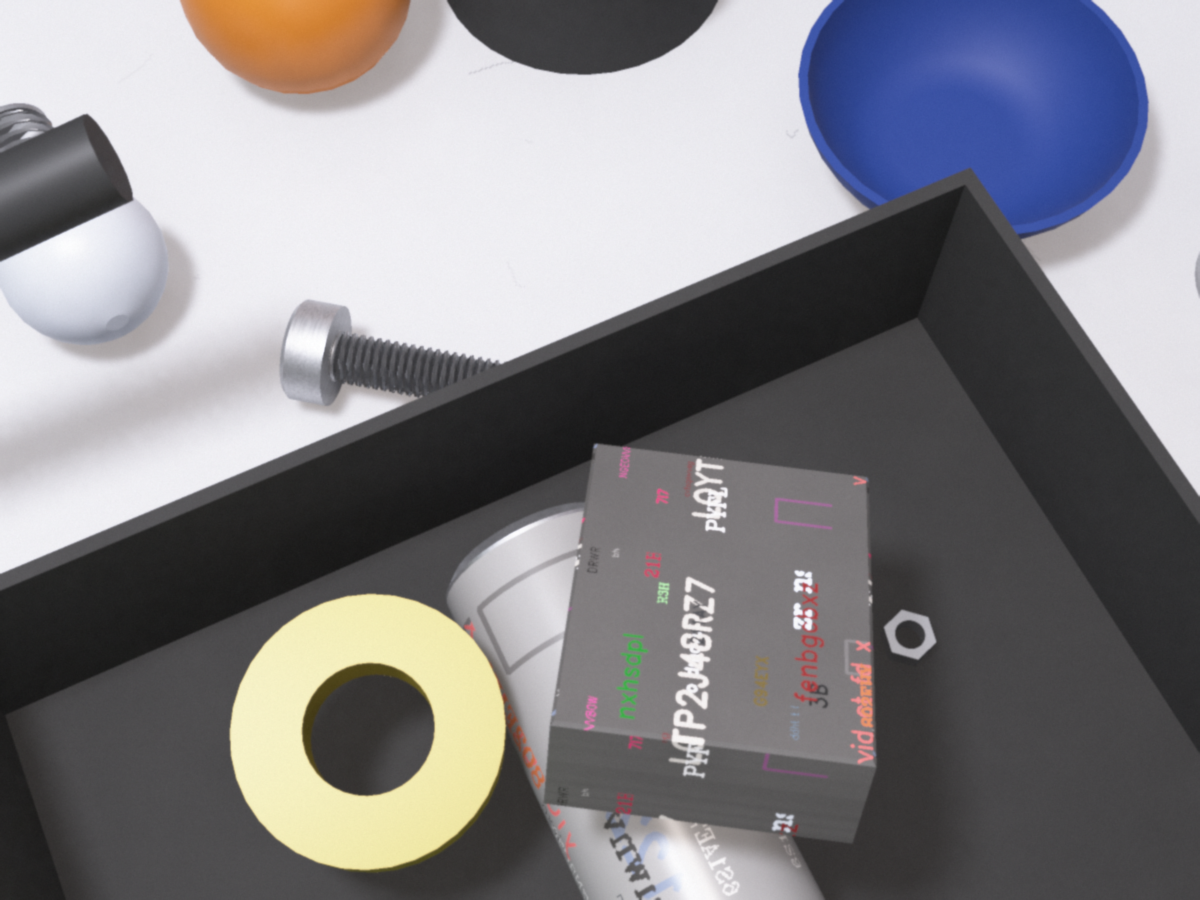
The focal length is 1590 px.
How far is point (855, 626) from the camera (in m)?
0.354
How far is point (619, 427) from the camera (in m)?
0.463
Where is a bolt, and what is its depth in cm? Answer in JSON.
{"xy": [360, 361], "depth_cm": 46.9}
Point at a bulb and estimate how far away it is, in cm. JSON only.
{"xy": [84, 263], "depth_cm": 45.5}
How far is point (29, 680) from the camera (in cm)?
42.9
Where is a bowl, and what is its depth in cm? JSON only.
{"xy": [976, 101], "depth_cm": 52.8}
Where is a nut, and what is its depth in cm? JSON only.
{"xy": [913, 624], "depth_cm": 44.8}
